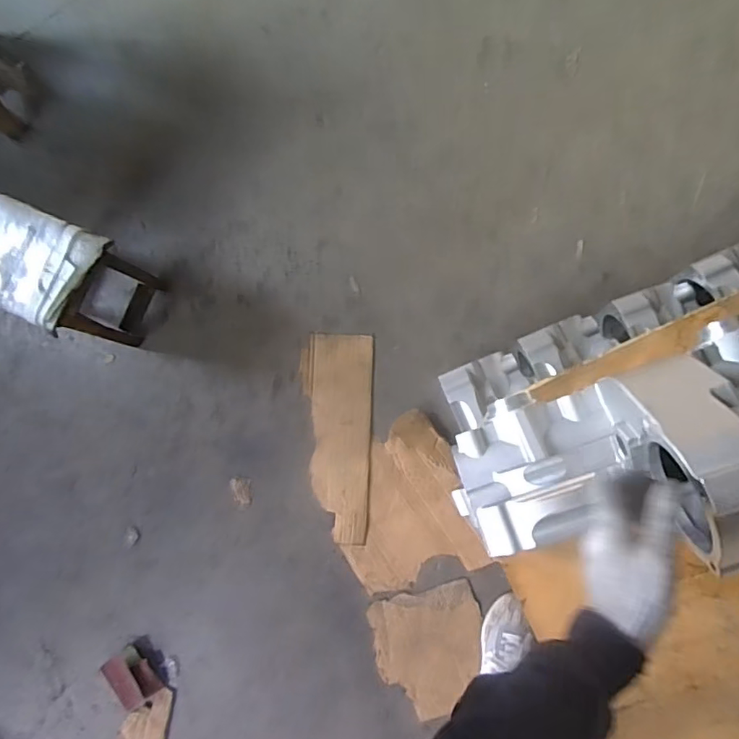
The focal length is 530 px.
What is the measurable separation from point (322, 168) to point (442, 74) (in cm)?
38.7

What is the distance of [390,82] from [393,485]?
3.345ft

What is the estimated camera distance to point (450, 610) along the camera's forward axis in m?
1.231

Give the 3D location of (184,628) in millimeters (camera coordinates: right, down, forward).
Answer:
(-473, 663, 1373)

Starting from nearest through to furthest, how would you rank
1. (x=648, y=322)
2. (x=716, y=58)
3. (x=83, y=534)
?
1. (x=648, y=322)
2. (x=716, y=58)
3. (x=83, y=534)

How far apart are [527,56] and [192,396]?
1209mm

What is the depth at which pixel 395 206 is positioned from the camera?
1.353 m

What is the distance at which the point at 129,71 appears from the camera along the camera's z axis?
1.377 meters

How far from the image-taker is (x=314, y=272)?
1365 mm

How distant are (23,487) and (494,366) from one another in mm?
1285

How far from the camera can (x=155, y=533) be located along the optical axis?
4.603ft

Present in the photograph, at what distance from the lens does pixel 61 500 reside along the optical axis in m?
1.405

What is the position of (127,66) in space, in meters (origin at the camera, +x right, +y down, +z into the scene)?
(-0.624, -0.782, 1.376)

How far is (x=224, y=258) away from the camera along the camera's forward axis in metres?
1.403

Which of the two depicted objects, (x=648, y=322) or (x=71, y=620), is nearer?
(x=648, y=322)

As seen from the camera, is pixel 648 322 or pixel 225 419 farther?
pixel 225 419

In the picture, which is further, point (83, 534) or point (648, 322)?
point (83, 534)

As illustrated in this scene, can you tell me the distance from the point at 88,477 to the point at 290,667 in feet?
2.329

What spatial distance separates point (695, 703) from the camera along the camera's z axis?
69.7 cm

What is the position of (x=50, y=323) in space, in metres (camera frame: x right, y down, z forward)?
(-0.664, -0.096, 1.116)

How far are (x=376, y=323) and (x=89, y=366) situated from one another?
30.46 inches

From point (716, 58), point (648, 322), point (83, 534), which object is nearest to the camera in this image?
point (648, 322)

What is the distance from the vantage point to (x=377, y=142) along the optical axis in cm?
135.7
